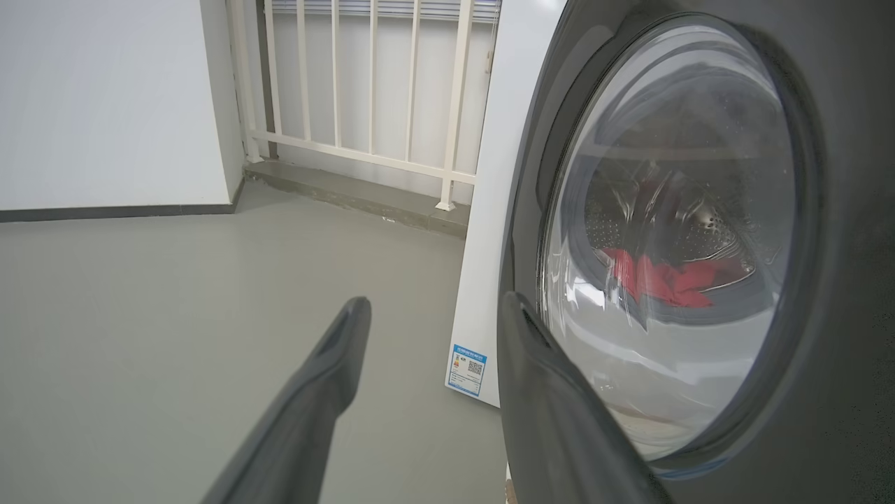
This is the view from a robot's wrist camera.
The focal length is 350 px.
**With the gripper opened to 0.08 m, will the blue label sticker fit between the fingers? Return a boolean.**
True

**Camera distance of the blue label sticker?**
0.607 m

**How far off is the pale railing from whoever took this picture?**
1.155 m

